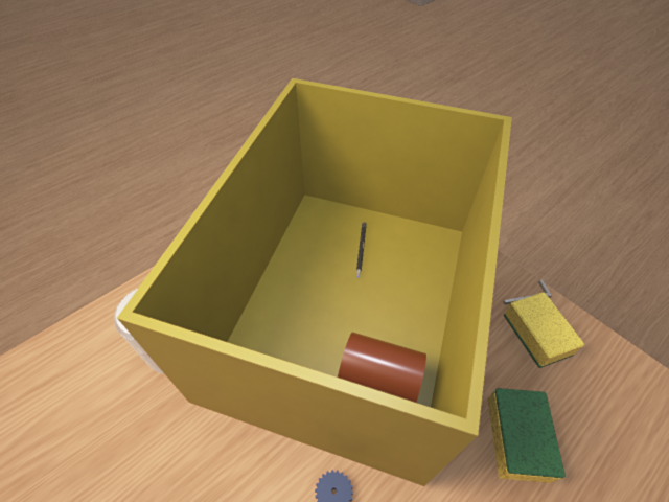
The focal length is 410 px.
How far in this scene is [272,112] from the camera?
0.531m

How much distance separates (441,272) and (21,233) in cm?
194.6

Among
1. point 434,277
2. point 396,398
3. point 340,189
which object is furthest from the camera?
point 340,189

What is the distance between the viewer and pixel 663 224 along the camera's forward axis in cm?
185.0

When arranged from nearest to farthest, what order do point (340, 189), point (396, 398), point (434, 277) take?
point (396, 398)
point (434, 277)
point (340, 189)

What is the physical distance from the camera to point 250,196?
523 millimetres

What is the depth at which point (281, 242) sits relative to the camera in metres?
0.678

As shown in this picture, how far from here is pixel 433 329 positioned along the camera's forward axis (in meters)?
0.580

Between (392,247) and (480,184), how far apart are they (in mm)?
165

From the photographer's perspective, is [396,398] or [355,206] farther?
[355,206]

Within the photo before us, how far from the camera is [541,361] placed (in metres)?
0.537

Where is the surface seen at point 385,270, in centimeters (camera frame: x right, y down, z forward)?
(7.9, 3.0, 64.3)

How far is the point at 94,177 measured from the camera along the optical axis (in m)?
2.042

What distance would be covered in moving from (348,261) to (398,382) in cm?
24.4

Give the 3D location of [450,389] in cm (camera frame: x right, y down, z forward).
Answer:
(11.3, 13.5, 40.3)

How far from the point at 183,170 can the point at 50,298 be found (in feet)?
2.702

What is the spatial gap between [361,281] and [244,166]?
25.3 cm

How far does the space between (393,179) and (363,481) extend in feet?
1.384

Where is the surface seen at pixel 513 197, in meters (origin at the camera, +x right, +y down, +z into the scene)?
(0.851, -0.255, 1.956)

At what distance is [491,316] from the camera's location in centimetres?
59.7

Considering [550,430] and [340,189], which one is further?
[340,189]

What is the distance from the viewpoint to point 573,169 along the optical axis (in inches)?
81.67

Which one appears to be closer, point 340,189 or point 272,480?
point 272,480
